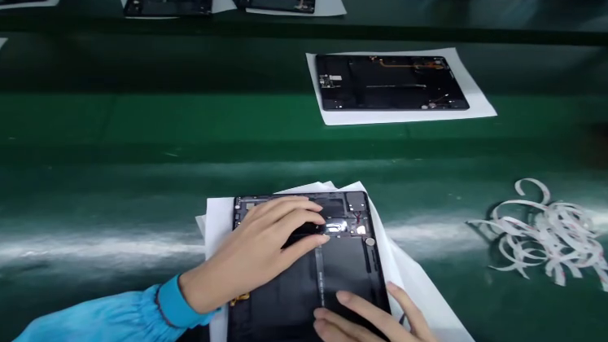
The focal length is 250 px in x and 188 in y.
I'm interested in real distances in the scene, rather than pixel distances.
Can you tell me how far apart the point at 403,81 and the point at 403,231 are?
0.319 metres

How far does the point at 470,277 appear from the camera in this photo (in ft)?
0.968

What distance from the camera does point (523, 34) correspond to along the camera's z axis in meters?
1.015

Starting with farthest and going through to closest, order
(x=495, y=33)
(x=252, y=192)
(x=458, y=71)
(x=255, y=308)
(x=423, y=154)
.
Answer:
(x=495, y=33) → (x=458, y=71) → (x=423, y=154) → (x=252, y=192) → (x=255, y=308)

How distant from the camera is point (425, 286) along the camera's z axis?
0.278 meters

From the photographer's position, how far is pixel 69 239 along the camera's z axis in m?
0.282

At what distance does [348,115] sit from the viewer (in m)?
0.377

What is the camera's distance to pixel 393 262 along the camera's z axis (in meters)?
0.283

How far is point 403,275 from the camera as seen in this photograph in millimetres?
279

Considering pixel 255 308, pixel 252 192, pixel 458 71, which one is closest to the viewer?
pixel 255 308

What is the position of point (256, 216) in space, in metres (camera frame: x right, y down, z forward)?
(-0.047, 0.060, 0.259)

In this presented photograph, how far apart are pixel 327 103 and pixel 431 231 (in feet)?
0.883

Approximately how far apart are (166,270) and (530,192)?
46.4 centimetres

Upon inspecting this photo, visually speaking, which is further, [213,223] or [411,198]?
[411,198]

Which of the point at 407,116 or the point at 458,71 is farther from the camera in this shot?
the point at 458,71

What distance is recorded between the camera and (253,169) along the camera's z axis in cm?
32.5

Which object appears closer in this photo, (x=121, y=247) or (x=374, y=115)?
(x=121, y=247)

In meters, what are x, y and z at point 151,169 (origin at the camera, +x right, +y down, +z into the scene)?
(-0.191, -0.003, 0.317)

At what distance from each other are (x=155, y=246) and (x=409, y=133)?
37.9 centimetres

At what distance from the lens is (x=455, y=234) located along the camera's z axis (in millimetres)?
316

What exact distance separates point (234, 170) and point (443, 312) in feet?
0.997

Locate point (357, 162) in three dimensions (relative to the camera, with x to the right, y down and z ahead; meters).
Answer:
(0.071, -0.016, 0.341)

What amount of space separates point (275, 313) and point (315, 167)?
8.21 inches
